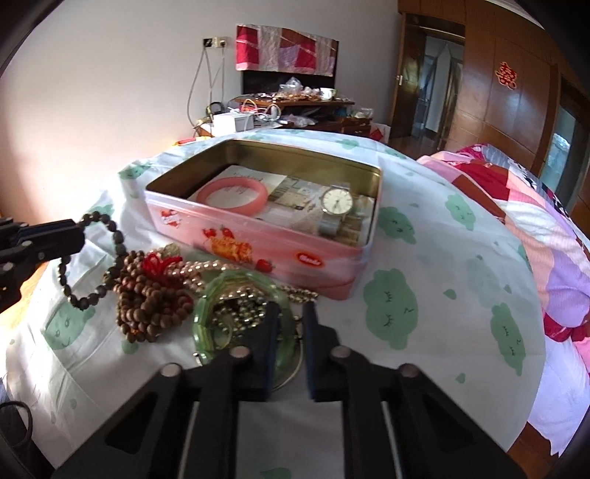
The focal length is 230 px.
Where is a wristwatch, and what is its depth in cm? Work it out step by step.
Pixel: (336, 202)
Endpoints: (322, 209), (350, 211)
Size in pixels = √((350 - 322)² + (211 - 209)²) = 28 px
Physical size ≈ 2.6 cm
Depth = focal length · physical size / size in pixels = 230 · 2.6 / 28 = 21.4 cm
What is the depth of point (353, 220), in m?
0.214
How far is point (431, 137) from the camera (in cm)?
339.7
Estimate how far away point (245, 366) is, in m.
0.072
